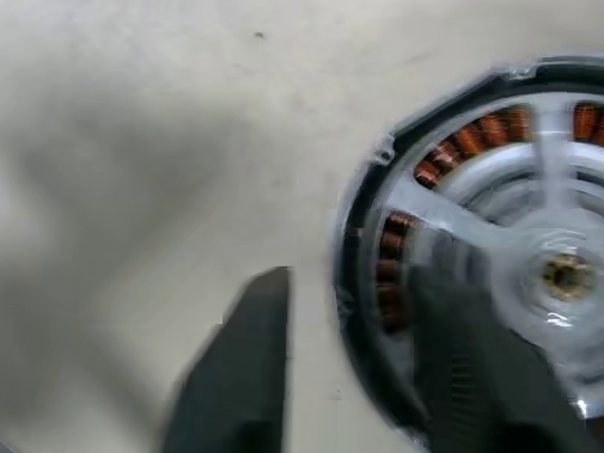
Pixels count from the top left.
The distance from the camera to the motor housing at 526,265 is 3.7 inches.
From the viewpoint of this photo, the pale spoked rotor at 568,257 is 3.6 inches away.
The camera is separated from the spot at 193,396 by 2.5 inches.
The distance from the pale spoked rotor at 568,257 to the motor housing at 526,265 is 0.3 inches.
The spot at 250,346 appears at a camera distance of 2.7 inches.
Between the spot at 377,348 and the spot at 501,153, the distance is 1.9 inches.
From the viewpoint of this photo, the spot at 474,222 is 3.8 inches away.
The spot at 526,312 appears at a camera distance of 3.7 inches.
